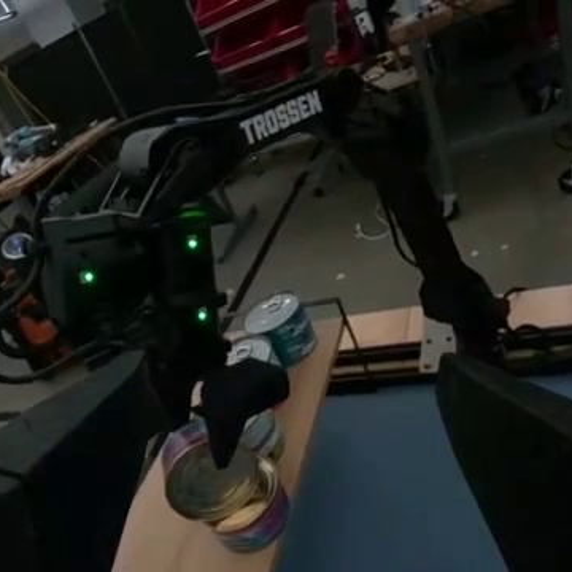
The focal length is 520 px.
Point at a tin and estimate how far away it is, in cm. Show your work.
Pixel: (275, 320)
Edge pixels: (259, 303), (309, 352)
Span in the image = √((309 - 259)² + (352 - 303)²) = 70 px
True span ≈ 9.4 cm
Depth = focal length × true span / span in the image = 520 × 9.4 / 70 = 69.8 cm
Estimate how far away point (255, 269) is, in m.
3.106
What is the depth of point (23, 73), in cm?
510.0
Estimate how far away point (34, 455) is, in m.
0.064
